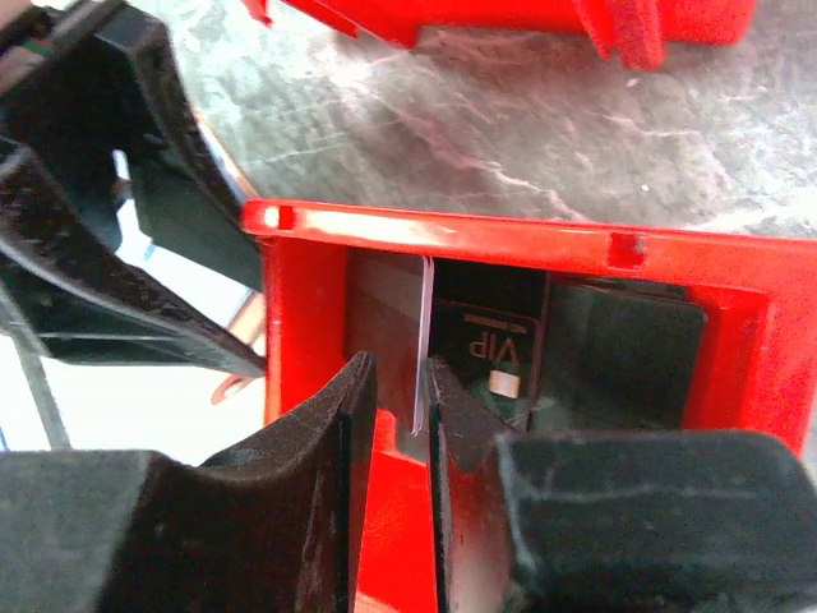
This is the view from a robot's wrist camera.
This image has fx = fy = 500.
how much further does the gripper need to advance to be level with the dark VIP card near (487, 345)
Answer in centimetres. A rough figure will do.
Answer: 2
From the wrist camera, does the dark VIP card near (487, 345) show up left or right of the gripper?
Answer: right
